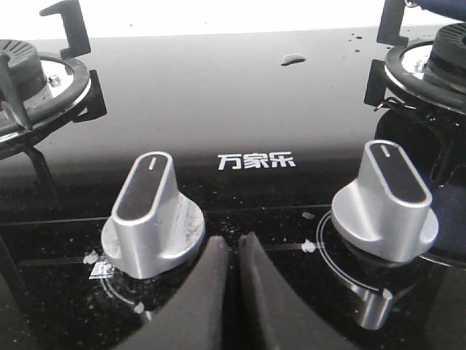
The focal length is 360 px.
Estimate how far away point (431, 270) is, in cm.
15.2
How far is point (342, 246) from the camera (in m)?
0.165
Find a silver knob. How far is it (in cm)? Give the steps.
Location: (382, 213)
Edges: (365, 250), (414, 168)
Apparent size = √((414 − 365)² + (250 − 168)²) = 96 px
True size ≈ 3.7 cm
Distance from the camera = focal length × true size ÷ apparent size = 360 × 3.7 ÷ 96 = 13.9 cm
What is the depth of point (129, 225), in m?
0.124
